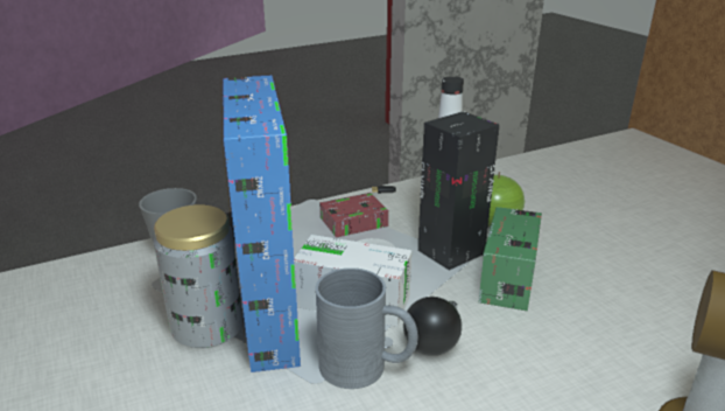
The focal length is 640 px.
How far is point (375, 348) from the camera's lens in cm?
66.4

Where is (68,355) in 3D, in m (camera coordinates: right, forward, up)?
(-0.343, 0.723, -0.175)

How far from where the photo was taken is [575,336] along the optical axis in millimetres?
759

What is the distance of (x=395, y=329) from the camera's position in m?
0.768

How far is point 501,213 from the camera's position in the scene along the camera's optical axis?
2.867ft

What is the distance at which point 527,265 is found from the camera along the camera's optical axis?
773 mm

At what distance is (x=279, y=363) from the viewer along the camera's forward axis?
2.290 feet

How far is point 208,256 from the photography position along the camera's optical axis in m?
0.676

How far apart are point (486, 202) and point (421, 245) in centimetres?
11.2

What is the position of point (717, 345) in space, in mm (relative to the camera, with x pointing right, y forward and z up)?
(283, 517, -111)

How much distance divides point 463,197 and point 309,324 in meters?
0.258

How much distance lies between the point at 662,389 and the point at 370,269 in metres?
0.339

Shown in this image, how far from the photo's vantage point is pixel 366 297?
2.298 feet
